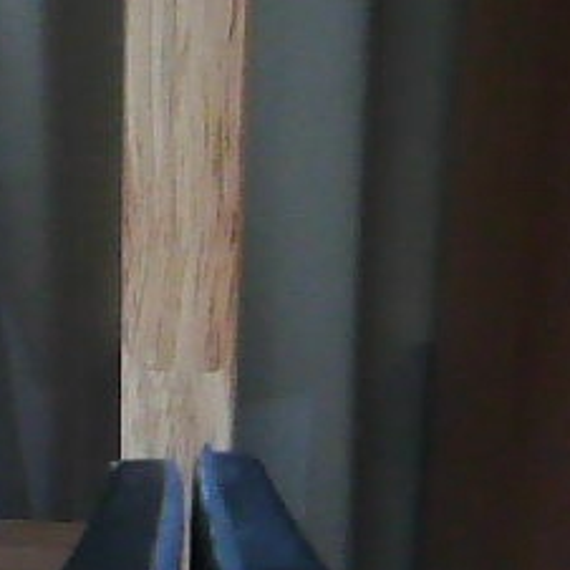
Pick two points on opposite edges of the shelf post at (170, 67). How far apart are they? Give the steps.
Real size ≈ 2.0 cm
Edge pixels: (126, 66), (244, 71)
Apparent size = √((244 − 126)² + (71 − 66)²) = 118 px
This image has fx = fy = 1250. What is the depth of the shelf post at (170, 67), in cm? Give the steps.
Depth = focal length × real size ÷ apparent size = 1250 × 2.0 ÷ 118 = 21.2 cm
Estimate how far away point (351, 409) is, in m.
0.641
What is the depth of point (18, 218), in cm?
61.3
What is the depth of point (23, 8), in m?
0.583
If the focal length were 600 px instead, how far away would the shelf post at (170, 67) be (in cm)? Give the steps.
Depth = focal length × real size ÷ apparent size = 600 × 2.0 ÷ 118 = 10.2 cm
